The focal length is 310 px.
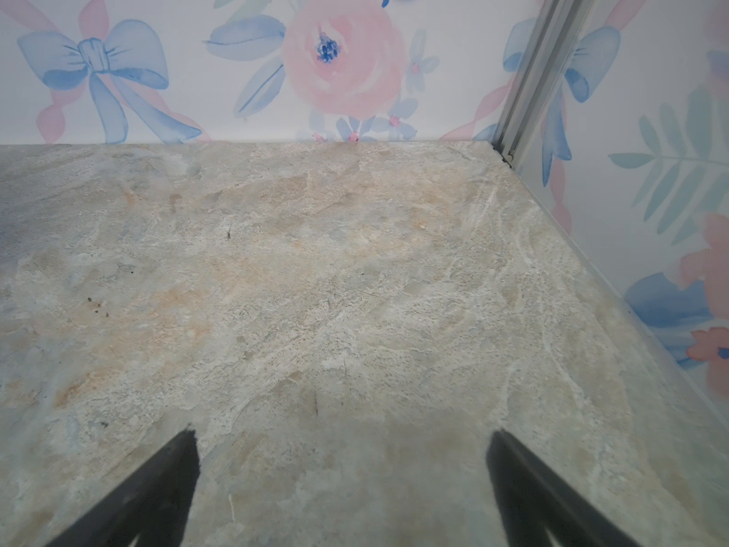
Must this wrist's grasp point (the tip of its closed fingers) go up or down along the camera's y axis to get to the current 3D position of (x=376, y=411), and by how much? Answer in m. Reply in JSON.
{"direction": "down", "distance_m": 0.026}

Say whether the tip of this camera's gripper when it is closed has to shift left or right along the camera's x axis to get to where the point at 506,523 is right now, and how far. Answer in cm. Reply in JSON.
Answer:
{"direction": "right", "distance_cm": 4.6}

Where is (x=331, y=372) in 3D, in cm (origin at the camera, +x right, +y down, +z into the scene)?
(-2.2, 5.9, 19.5)

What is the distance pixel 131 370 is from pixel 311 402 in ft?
0.375

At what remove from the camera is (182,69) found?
33.9 cm

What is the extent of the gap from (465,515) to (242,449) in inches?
4.65

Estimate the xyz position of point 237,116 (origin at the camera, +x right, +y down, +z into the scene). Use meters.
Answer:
(-0.162, -0.186, 0.380)

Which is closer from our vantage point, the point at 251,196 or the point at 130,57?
the point at 251,196

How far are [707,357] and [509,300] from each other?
0.163 metres

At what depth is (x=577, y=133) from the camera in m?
0.357

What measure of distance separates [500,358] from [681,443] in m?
0.101

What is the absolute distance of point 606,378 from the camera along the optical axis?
0.209 meters

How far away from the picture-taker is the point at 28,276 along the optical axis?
220 millimetres

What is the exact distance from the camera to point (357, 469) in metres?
0.163

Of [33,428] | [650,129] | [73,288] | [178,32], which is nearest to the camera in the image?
[33,428]

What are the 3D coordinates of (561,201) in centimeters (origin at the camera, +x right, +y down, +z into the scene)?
(23.6, -8.2, 38.5)

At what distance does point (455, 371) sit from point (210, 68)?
39.3 cm

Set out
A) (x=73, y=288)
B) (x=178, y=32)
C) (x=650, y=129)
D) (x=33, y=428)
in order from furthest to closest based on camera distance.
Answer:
(x=178, y=32) → (x=650, y=129) → (x=73, y=288) → (x=33, y=428)

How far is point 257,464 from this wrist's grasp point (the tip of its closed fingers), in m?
0.093

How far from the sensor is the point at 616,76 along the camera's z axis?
0.312m

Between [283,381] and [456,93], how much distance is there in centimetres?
39.8

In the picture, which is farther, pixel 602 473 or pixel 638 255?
pixel 638 255

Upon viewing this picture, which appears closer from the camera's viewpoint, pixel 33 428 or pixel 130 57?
pixel 33 428

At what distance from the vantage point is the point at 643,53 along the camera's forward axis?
28.9 cm

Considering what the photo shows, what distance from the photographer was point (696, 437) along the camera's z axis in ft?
0.626

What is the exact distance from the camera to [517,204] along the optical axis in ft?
1.066

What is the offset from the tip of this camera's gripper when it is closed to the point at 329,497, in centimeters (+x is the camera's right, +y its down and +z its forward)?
(-1.1, 5.5, 5.9)
